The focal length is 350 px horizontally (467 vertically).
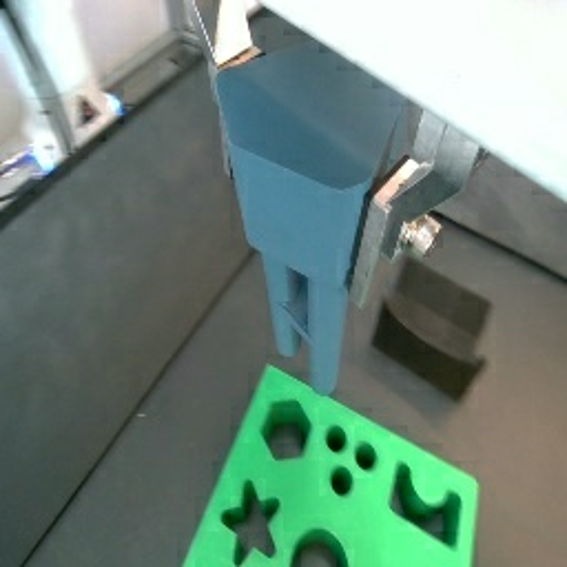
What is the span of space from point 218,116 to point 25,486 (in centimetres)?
41.8

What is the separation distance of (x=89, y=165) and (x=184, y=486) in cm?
30.4

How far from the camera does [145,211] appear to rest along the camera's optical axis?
44.7 cm

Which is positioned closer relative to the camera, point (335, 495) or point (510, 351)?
point (335, 495)

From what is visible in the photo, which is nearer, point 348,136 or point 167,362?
point 348,136

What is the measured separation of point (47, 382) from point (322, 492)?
303mm

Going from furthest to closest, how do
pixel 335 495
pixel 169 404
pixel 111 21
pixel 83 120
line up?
1. pixel 111 21
2. pixel 83 120
3. pixel 169 404
4. pixel 335 495

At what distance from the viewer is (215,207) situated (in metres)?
0.507

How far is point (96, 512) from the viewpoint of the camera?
0.378 m

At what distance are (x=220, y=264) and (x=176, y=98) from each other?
18.3 centimetres

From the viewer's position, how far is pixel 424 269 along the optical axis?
1.568 feet

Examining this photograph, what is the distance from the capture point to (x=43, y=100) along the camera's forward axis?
1.661 feet

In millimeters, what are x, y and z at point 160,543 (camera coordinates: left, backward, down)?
(122, -362, 204)

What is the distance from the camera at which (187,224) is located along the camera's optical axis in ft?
1.573

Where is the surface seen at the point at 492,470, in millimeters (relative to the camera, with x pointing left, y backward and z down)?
(-241, -383, 155)

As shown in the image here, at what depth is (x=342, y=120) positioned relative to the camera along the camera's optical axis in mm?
128

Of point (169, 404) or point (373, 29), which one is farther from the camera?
point (169, 404)

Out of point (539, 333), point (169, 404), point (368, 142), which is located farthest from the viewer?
point (539, 333)

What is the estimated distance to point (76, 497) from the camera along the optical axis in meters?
0.387

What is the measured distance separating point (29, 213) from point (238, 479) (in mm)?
310

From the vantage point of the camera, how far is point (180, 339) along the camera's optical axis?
469 millimetres

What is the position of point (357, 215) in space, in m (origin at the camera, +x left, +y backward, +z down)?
(-0.029, -0.123, -0.019)

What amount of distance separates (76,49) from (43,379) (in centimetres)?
36.7
